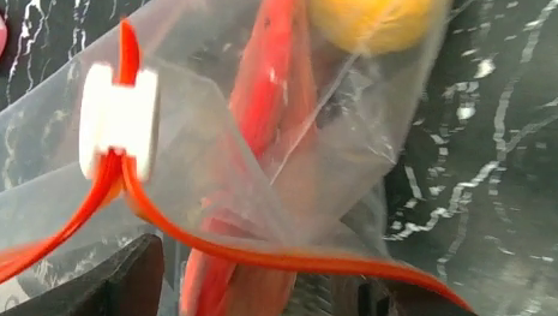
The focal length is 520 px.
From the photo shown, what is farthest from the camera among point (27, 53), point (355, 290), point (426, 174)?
point (27, 53)

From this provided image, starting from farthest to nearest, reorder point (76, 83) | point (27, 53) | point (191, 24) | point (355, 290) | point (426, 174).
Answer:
1. point (27, 53)
2. point (76, 83)
3. point (191, 24)
4. point (426, 174)
5. point (355, 290)

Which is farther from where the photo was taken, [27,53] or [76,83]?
[27,53]

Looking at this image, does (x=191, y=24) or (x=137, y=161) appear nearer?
(x=137, y=161)

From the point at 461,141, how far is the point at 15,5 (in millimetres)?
378

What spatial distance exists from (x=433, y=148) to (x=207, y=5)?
0.169 meters

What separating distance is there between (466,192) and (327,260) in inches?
6.71

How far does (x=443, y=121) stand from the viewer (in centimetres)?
26.5

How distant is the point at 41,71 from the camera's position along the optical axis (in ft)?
1.402

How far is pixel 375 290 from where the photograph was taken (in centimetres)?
9.6

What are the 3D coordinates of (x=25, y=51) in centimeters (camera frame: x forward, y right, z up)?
(43.6, -21.2, 8.9)

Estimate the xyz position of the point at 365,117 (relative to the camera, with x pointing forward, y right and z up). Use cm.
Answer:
(26.9, 4.4, 2.1)

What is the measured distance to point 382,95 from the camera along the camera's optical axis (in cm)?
26.6

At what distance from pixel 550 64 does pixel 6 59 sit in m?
0.419

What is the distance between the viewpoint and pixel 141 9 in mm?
363

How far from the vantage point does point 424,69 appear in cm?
26.4

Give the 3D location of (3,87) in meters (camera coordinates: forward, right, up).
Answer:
(0.457, -0.243, 0.062)

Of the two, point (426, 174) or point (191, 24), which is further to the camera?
point (191, 24)

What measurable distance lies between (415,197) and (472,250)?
0.039 metres

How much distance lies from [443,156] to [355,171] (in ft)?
0.148

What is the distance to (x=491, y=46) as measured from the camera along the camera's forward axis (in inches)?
9.88

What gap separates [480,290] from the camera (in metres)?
0.262

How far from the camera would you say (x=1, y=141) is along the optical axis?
1.513 feet
